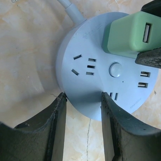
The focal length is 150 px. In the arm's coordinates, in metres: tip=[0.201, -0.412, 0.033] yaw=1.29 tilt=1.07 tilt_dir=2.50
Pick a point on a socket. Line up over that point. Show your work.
Socket: pixel (90, 83)
Going straight down, the gripper lands at: (83, 96)
Error right in the image ≈ 0.001 m
Error up in the image ≈ 0.012 m
Image right, in the arm's axes = (cos(yaw), sin(yaw)) = (cos(1.29), sin(1.29)) = (0.277, 0.961)
Image up, in the arm's axes = (-sin(yaw), cos(yaw)) = (-0.961, 0.277)
Move = error right × image right + error up × image up = 0.001 × (0.277, 0.961) + 0.012 × (-0.961, 0.277) = (-0.011, 0.004) m
Goal = tip + move = (0.201, -0.412) + (-0.011, 0.004) = (0.190, -0.408) m
Length of the move = √((-0.011)² + 0.004²) = 0.012 m
Lined up before the move (within 0.02 m)? 0.012 < 0.02, so yes
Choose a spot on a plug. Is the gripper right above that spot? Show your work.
Plug: pixel (129, 35)
Going straight down, the gripper lands at: (83, 96)
Error right in the image ≈ -0.006 m, ignoring height (the point only appears right of the landing spot because of the viewpoint)
Error up in the image ≈ 0.040 m
Image right, in the arm's axes = (cos(yaw), sin(yaw)) = (cos(1.29), sin(1.29)) = (0.277, 0.961)
Image up, in the arm's axes = (-sin(yaw), cos(yaw)) = (-0.961, 0.277)
Move = error right × image right + error up × image up = -0.006 × (0.277, 0.961) + 0.040 × (-0.961, 0.277) = (-0.040, 0.005) m
Goal = tip + move = (0.201, -0.412) + (-0.040, 0.005) = (0.161, -0.407) m
Length of the move = √((-0.040)² + 0.005²) = 0.040 m
Lined up (within 0.02 m)? 0.040 ≥ 0.02, so no
